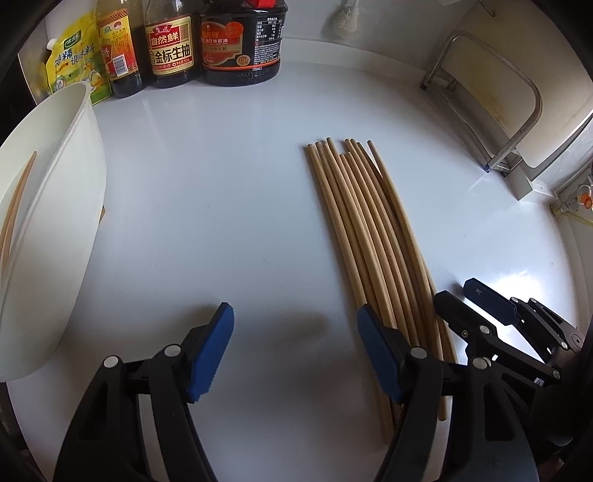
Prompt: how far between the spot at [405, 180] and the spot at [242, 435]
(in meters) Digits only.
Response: 0.233

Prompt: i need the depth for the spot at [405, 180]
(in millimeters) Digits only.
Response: 186

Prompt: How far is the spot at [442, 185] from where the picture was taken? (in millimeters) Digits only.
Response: 195

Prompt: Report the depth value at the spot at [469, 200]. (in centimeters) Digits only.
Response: 19.8

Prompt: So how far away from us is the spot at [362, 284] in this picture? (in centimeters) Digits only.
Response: 13.8

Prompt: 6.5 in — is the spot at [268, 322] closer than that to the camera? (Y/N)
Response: Y

